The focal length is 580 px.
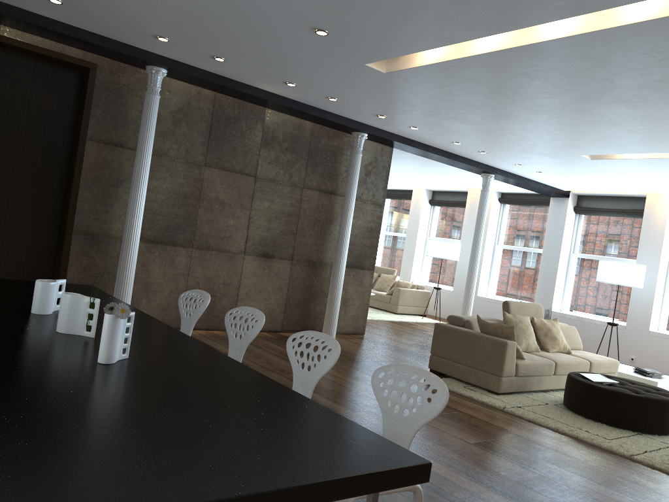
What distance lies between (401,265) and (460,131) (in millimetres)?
7360

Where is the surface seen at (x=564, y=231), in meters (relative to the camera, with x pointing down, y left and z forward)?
(-0.39, -4.48, 11.27)

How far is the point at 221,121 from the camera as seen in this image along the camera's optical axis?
23.2 feet

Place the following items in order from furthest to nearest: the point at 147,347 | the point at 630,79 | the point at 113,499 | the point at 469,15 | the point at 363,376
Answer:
the point at 363,376
the point at 630,79
the point at 469,15
the point at 147,347
the point at 113,499

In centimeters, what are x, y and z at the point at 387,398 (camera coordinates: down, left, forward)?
(63, -23, 249)

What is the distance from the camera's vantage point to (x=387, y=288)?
13.4 meters

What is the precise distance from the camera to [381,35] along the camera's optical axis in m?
4.59

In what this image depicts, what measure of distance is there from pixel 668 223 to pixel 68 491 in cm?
1074

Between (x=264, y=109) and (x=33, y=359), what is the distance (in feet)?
18.9

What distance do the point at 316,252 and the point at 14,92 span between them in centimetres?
410

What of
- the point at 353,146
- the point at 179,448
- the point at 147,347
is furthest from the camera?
the point at 353,146

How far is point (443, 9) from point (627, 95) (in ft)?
7.24

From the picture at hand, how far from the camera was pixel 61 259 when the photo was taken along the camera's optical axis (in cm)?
615

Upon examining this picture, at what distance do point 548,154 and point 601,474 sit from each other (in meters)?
5.08

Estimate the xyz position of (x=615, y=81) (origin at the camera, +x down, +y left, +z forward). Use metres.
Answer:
(-1.41, -2.33, 4.81)

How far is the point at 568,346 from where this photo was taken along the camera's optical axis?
7376mm

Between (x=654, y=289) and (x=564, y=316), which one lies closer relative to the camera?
(x=654, y=289)

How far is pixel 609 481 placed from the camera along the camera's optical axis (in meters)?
3.93

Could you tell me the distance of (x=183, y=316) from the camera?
4.14 metres

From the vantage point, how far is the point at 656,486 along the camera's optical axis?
13.0ft

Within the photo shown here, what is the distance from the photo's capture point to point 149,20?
5.08 meters

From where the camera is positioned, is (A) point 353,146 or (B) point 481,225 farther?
(B) point 481,225

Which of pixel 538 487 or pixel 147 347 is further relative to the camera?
pixel 538 487
